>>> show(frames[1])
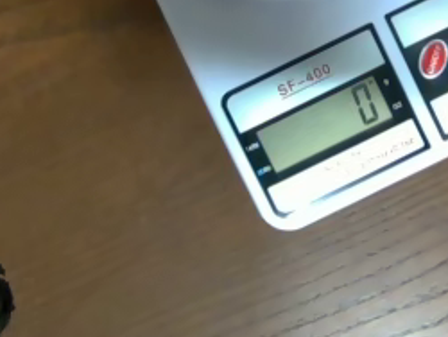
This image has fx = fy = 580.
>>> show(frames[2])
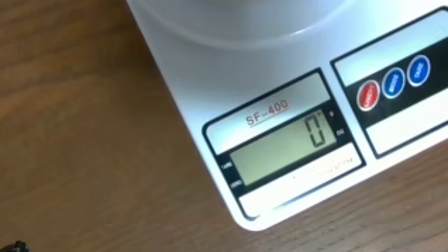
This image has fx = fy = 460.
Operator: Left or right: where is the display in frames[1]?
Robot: right
